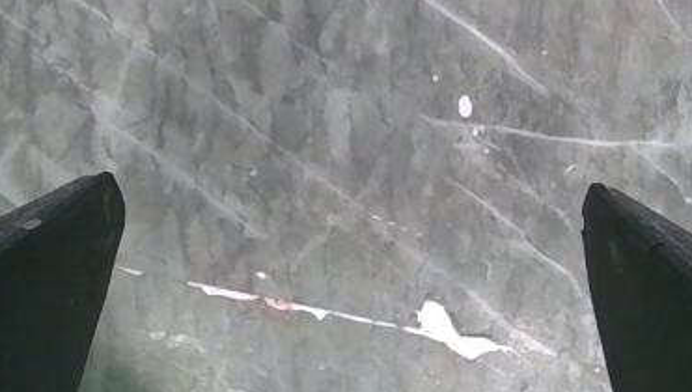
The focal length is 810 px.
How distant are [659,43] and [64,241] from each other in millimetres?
255

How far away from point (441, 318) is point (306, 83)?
0.099 m

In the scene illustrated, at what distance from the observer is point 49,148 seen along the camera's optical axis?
0.289 m

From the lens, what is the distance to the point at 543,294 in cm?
30.4

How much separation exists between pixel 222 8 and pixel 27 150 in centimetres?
8.5

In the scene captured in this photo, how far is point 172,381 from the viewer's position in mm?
292

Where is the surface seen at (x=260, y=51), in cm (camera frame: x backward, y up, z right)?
(-29.5, 5.4, -3.1)

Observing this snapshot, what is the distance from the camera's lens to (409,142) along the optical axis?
30.0cm

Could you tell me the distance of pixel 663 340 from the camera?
108 millimetres

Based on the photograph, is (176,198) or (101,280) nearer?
(101,280)

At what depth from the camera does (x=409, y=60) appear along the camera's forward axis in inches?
11.80

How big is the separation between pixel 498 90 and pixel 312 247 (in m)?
0.091

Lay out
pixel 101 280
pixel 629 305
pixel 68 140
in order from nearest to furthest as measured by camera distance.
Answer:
1. pixel 629 305
2. pixel 101 280
3. pixel 68 140

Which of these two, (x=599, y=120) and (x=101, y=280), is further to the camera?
(x=599, y=120)

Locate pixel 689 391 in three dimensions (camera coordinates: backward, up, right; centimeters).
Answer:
(-10.0, -2.4, 4.2)

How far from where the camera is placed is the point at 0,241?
0.110 meters

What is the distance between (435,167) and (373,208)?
0.091 feet

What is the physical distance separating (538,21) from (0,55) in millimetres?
199

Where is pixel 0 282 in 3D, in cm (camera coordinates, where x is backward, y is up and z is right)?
(-10.8, -1.1, -4.5)

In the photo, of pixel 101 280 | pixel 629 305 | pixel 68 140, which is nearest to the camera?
pixel 629 305

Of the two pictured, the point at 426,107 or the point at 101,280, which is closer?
the point at 101,280

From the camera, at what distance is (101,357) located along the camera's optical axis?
290 mm

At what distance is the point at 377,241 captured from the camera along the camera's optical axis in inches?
11.76
